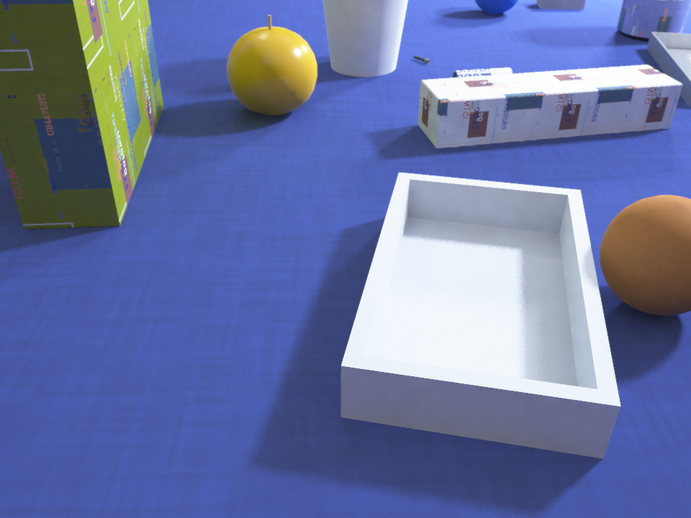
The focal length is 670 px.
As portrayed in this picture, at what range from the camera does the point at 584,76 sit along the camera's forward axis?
507mm

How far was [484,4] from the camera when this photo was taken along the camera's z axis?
2.548 feet

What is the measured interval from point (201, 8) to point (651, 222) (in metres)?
0.66

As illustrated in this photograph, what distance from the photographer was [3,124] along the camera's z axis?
0.35m

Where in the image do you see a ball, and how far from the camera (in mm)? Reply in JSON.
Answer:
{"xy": [651, 255], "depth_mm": 295}

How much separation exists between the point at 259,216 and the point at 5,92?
0.484 feet

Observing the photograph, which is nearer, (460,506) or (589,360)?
(460,506)

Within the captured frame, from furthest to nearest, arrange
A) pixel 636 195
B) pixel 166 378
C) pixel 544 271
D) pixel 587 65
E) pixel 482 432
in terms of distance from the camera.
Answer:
pixel 587 65, pixel 636 195, pixel 544 271, pixel 166 378, pixel 482 432

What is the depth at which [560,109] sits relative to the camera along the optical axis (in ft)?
1.59

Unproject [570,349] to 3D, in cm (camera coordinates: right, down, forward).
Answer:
(10.1, 4.0, 30.1)

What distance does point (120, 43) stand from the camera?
0.41 metres

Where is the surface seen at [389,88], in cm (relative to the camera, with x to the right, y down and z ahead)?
(3.8, -14.8, 58.4)

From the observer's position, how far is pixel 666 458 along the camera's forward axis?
0.25 metres

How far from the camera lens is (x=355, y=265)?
360mm

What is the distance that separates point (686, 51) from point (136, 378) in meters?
0.63

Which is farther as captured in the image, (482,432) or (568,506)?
(482,432)

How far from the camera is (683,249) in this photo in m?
0.29

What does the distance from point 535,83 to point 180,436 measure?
366 mm
